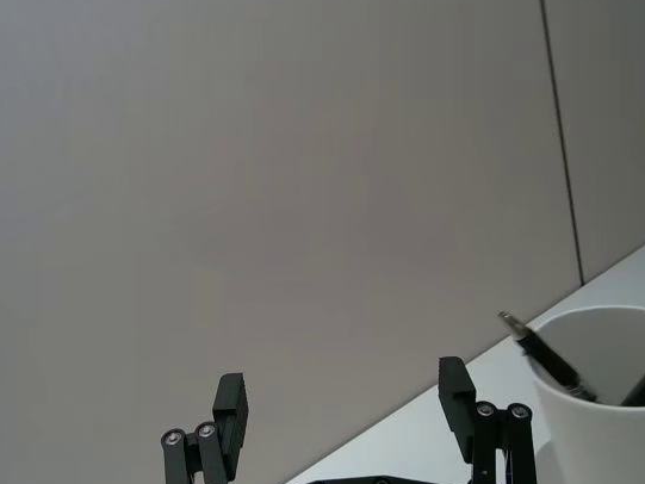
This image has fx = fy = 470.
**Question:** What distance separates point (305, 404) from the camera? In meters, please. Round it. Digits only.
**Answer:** 0.36

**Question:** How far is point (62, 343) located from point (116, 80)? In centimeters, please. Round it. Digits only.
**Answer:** 16

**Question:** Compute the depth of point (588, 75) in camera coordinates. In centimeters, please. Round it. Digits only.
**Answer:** 45

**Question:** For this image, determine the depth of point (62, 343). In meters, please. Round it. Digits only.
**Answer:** 0.28

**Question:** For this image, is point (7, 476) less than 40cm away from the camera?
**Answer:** yes

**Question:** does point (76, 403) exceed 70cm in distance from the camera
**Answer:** no

